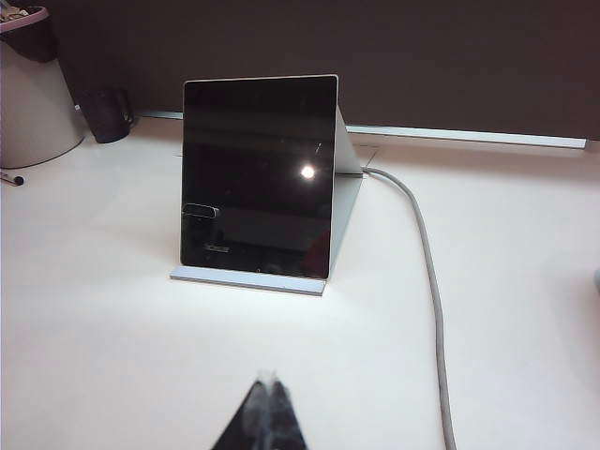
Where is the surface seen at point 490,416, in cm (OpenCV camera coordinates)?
(14.7, 15.3, 34.0)

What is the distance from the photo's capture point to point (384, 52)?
66.0 cm

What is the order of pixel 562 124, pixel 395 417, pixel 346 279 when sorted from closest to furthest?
pixel 395 417
pixel 346 279
pixel 562 124

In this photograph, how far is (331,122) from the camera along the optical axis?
0.473m

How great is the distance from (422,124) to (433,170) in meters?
0.104

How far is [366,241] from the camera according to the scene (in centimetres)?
53.5

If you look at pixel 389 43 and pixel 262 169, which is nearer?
pixel 262 169

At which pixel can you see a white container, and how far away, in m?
(33, 93), 0.809 m

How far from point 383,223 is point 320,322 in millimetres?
180

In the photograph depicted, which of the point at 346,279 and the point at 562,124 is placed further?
the point at 562,124

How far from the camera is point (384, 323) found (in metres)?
0.427

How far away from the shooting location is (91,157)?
86.5 centimetres

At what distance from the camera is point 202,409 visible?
1.242 feet

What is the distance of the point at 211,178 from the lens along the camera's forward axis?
1.733ft

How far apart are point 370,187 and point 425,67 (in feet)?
0.661

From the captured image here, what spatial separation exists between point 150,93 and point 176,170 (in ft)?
0.921

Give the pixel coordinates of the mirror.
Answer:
(258,173)

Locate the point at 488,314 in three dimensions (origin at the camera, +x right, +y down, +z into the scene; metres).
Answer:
(0.180, 0.089, 0.420)

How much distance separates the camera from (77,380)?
1.386 ft
